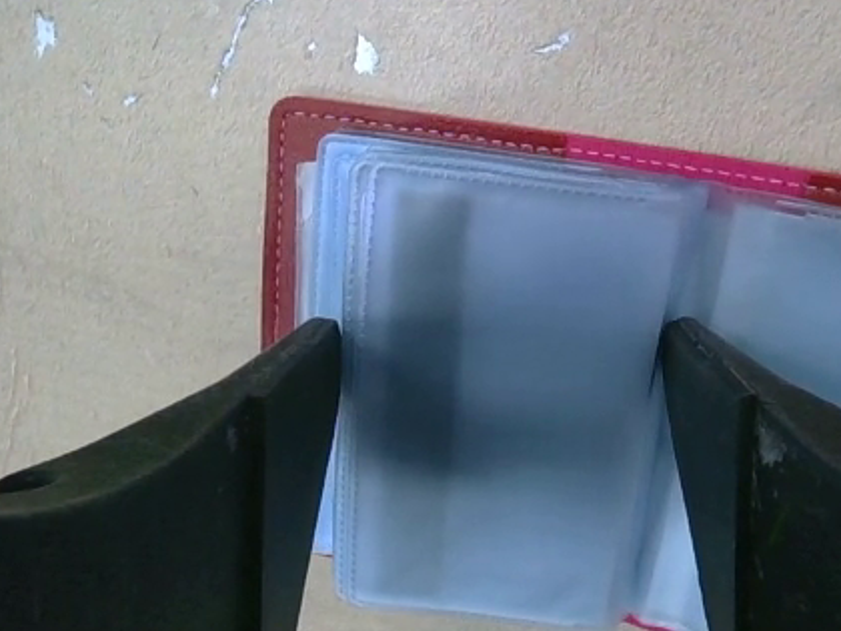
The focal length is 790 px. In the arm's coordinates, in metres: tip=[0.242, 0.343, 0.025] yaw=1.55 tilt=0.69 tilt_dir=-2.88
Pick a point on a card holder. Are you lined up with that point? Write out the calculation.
Card holder: pixel (501, 287)
Spot straight below the gripper: (501, 336)
Offset right in the picture ≈ 0.003 m
Offset up in the picture ≈ 0.013 m
Picture right, in the arm's axes = (cos(yaw), sin(yaw)) = (cos(1.55), sin(1.55)) = (0.021, 1.000)
Picture up, in the arm's axes = (-sin(yaw), cos(yaw)) = (-1.000, 0.021)
Move = offset right * picture right + offset up * picture up = 0.003 * (0.021, 1.000) + 0.013 * (-1.000, 0.021) = (-0.013, 0.003) m
Goal = tip + move = (0.242, 0.343) + (-0.013, 0.003) = (0.229, 0.346) m
Length of the move = sqrt((-0.013)^2 + 0.003^2) = 0.013 m
Lined up (within 0.02 m)? 0.013 < 0.02, so yes
